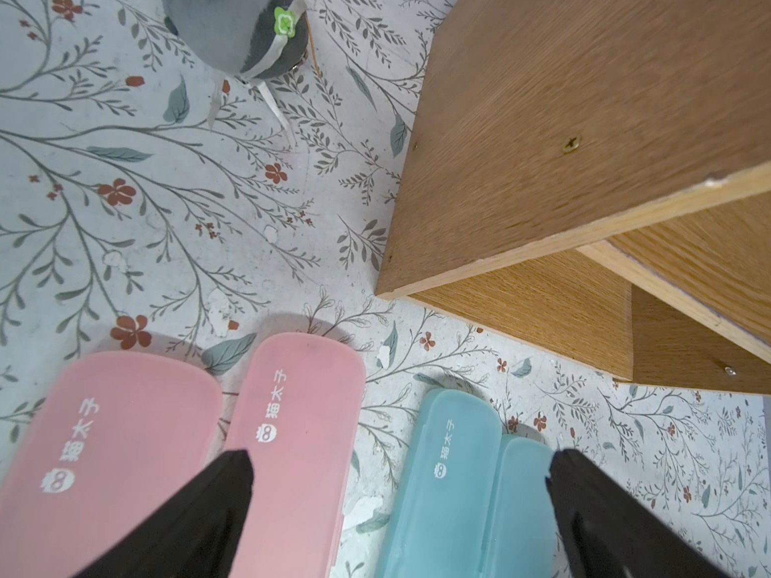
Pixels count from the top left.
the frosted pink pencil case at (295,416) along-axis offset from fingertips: 8 centimeters
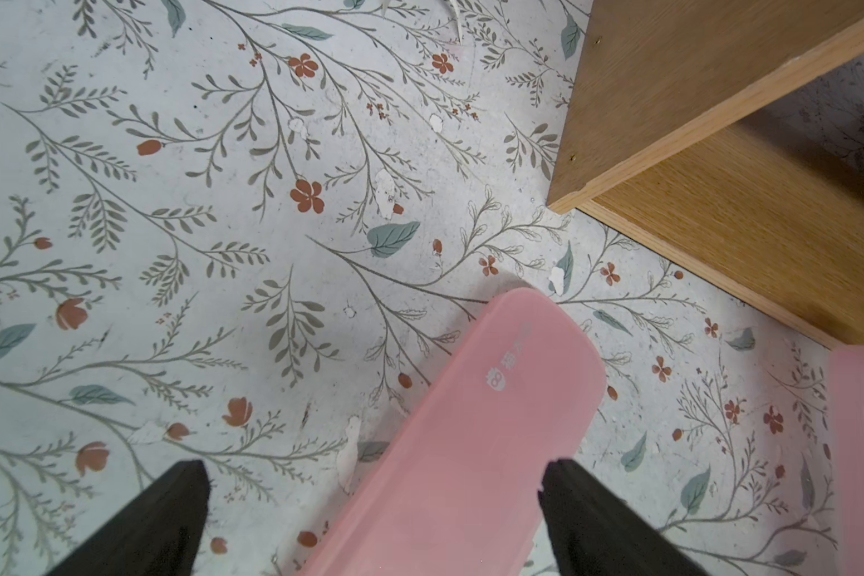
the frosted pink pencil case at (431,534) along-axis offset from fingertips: 4 centimeters
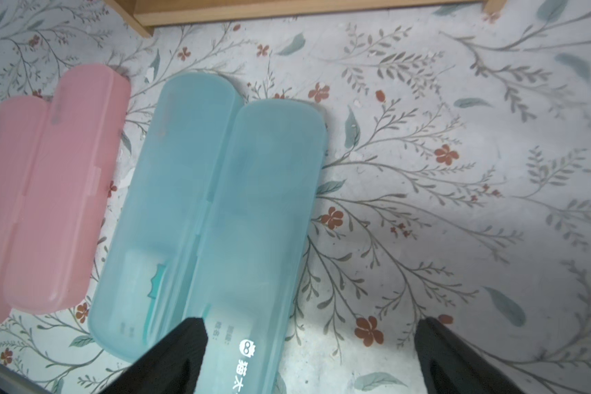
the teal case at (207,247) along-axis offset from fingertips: 8 centimeters
